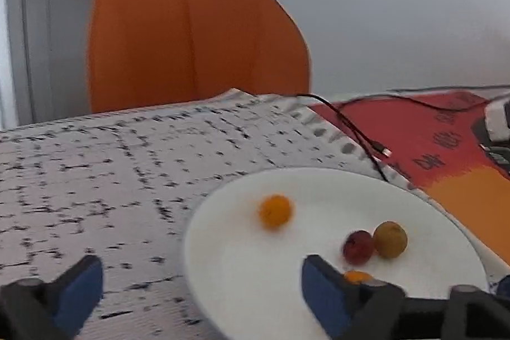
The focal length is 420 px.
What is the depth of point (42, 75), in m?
1.588
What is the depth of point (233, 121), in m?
0.497
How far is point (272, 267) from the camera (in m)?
0.280
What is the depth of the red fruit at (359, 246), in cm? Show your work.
Actual size ≈ 2.6 cm
Endpoints: (345, 261), (371, 235)
Size in the image = √((371 − 345)² + (261 − 235)²) = 37 px
Distance = focal length × actual size ÷ size in the image = 420 × 2.6 ÷ 37 = 29.5 cm
